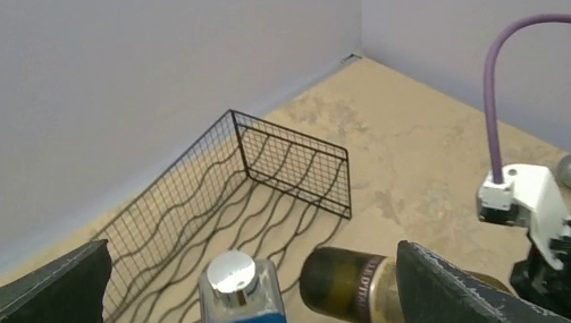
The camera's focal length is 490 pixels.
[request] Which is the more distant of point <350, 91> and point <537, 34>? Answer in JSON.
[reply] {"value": "point <350, 91>"}
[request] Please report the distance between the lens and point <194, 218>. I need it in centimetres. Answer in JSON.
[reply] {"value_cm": 77.6}
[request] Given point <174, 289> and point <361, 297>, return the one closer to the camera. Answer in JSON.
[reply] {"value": "point <361, 297>"}
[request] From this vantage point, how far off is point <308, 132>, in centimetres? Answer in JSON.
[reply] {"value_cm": 90.6}
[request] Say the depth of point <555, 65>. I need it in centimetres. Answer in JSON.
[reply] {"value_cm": 76.4}
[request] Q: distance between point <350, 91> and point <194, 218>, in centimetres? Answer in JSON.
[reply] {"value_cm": 41.4}
